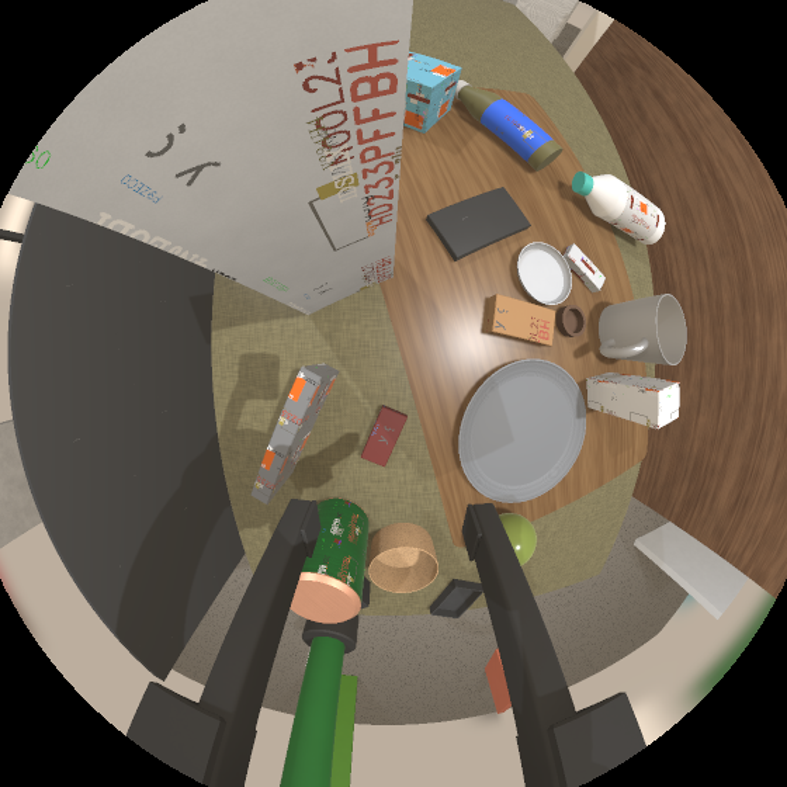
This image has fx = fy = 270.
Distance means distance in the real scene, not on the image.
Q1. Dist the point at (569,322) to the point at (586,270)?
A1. Approximately 6.6 centimetres

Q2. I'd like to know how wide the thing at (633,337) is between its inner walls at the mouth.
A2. Approximately 7.0 centimetres

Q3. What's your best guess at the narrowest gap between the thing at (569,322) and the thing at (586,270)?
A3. Approximately 4.0 centimetres

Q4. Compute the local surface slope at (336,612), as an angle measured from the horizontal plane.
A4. Approximately 0°

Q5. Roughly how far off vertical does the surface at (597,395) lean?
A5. Approximately 0°

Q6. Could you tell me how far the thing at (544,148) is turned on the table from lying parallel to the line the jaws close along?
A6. Approximately 48°

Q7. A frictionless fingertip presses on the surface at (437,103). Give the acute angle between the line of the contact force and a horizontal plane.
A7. Approximately 0°

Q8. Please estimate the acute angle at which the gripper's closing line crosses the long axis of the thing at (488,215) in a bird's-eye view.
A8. Approximately 32°

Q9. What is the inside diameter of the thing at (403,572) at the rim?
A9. Approximately 7.1 centimetres

